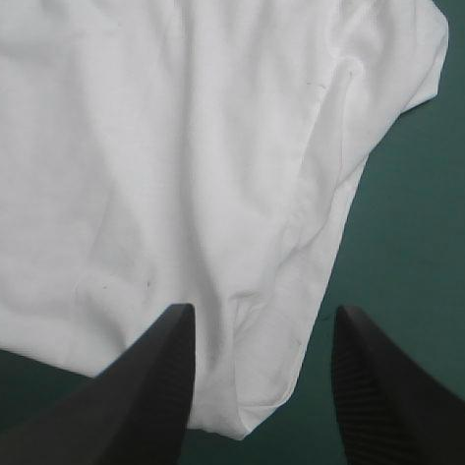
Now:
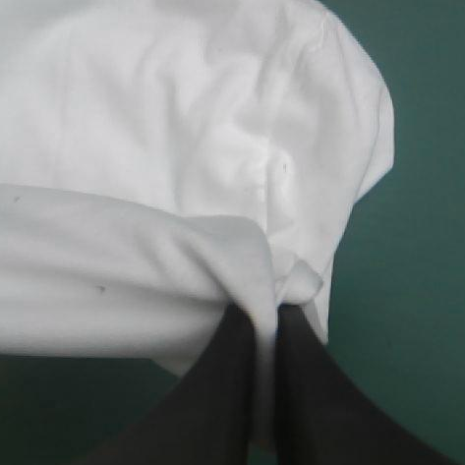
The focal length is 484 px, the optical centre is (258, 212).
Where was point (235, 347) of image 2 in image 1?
on the gripper
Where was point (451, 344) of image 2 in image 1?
[455, 247]
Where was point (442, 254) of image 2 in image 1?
[463, 173]
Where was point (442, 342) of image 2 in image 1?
[448, 244]
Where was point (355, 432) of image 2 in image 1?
on the gripper
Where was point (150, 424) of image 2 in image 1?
on the gripper
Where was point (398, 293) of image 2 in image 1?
[420, 198]
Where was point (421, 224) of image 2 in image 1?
[451, 146]
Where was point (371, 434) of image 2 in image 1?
on the gripper
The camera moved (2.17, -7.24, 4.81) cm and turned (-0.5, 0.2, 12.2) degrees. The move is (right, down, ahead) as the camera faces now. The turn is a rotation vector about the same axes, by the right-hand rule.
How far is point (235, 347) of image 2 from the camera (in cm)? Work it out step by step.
Match in image 1: it moves with the camera, so can't triangulate
Depth by eye ≈ 9.5 cm
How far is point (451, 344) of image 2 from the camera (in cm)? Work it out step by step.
Match in image 1: (455, 247)
Lens distortion: small
Without the rotation = (455, 247) rotated by (0.5, -0.2, -12.2) degrees = (455, 201)
Disparity in y = 201 - 344 = -143 px
Pixels from centre = 201 - 212 = -11 px
Depth = (focal length * move down - pixels from centre * move ahead) / disparity = (484 * (-7.24) - (-11) * 4.81) / (-143) = (-3504.16 - (-52.91)) / (-143) = -3451.25 / (-143) = 24.1 cm
